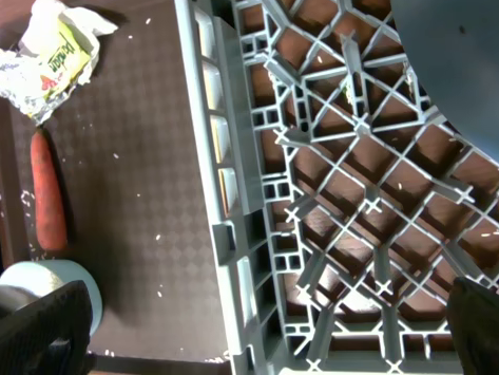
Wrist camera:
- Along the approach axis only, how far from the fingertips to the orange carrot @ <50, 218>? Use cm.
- 25.4 centimeters
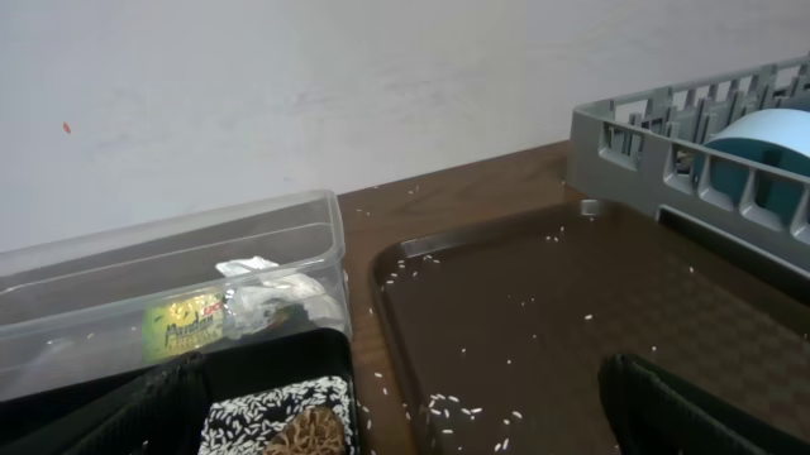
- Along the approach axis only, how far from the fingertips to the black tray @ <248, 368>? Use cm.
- 15.6 centimeters
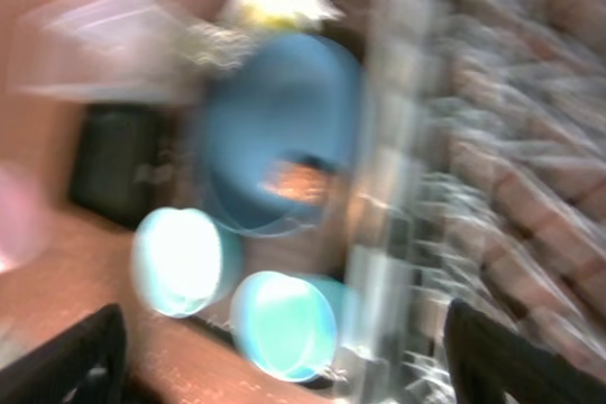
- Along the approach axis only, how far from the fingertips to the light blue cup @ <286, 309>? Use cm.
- 16.9 centimeters
